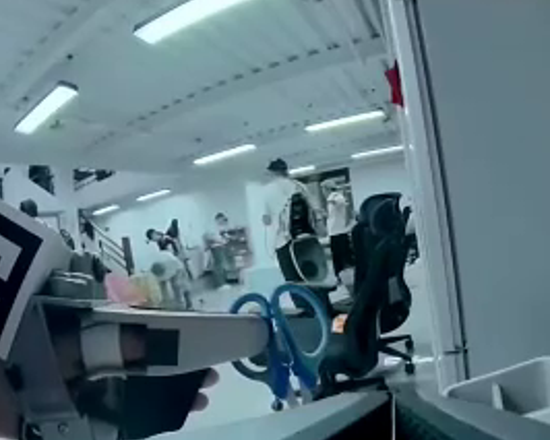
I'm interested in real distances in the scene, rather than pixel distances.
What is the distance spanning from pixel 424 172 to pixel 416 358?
5.710 ft

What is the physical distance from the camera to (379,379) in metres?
1.578

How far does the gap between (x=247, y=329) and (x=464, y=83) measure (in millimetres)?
627

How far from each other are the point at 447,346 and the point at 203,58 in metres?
3.441

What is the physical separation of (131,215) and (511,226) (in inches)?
200.79

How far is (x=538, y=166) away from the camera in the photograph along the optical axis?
0.464 m

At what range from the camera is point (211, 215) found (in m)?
4.366

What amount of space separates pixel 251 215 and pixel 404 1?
11.535 feet

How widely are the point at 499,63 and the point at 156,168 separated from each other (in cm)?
463.2

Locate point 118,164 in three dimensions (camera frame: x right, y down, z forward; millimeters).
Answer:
(-2348, -819, 4819)

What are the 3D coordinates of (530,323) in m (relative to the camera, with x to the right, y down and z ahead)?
(0.512, 0.220, 0.476)

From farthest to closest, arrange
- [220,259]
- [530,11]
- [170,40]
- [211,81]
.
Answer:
1. [220,259]
2. [211,81]
3. [170,40]
4. [530,11]

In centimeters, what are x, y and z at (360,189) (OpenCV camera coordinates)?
(107.7, -41.0, 392.9)

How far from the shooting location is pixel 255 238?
3.999 m

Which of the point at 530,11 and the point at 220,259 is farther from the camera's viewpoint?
the point at 220,259

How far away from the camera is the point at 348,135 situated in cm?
385.6

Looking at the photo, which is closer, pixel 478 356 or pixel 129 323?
pixel 129 323

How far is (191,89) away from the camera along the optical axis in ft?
12.479

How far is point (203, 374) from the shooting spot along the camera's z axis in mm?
203

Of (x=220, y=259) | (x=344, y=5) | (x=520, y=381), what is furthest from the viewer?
(x=220, y=259)

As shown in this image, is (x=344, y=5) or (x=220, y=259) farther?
(x=220, y=259)

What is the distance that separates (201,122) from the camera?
14.352ft

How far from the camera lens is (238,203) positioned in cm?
426.0
